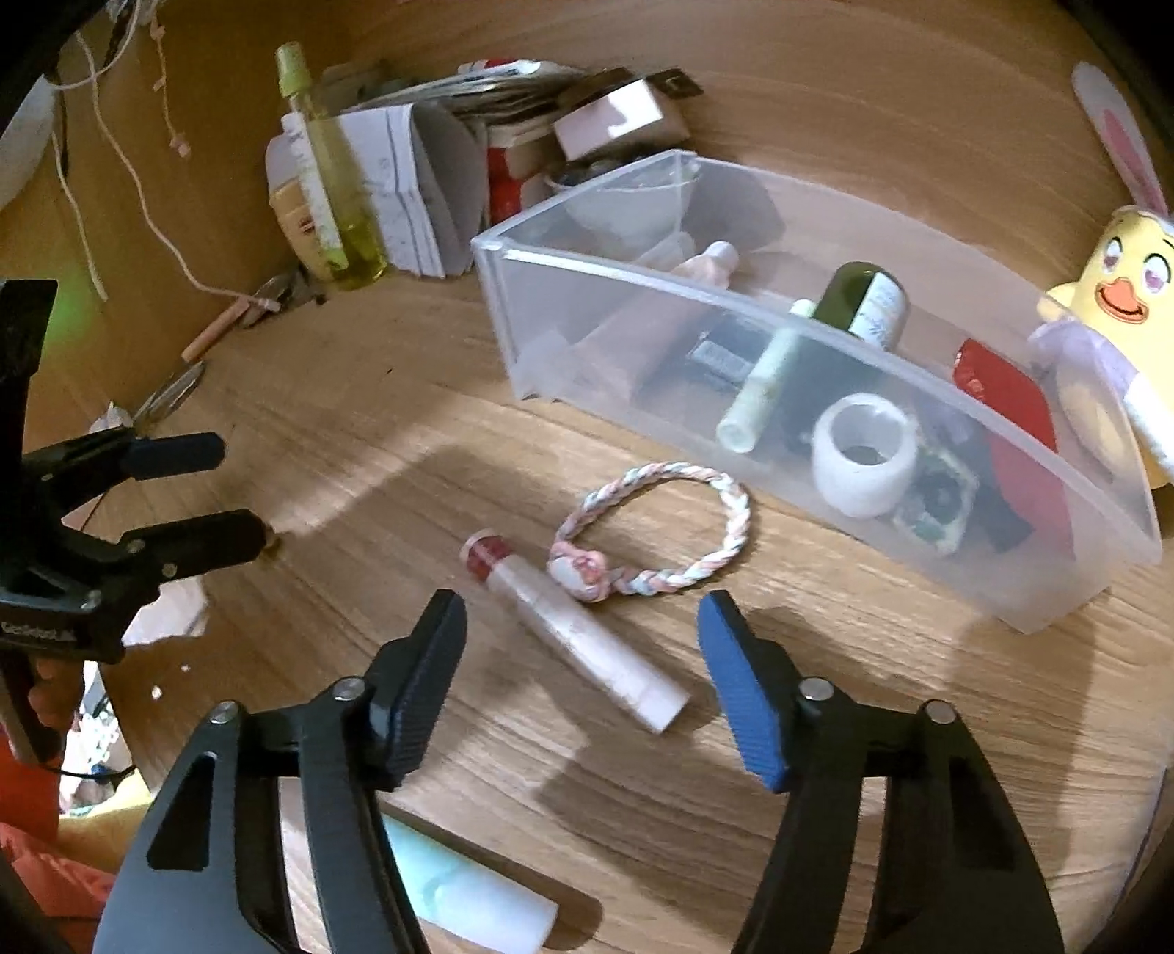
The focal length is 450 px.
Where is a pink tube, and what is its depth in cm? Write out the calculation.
Pixel: (580, 632)
Edges: (553, 649), (587, 611)
Apparent size = √((587 − 553)² + (649 − 611)²) = 51 px
Actual size ≈ 1.4 cm
Distance = focal length × actual size ÷ apparent size = 450 × 1.4 ÷ 51 = 12.4 cm
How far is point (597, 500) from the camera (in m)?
0.157
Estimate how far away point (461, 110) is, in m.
0.200
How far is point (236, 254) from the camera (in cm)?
29.6
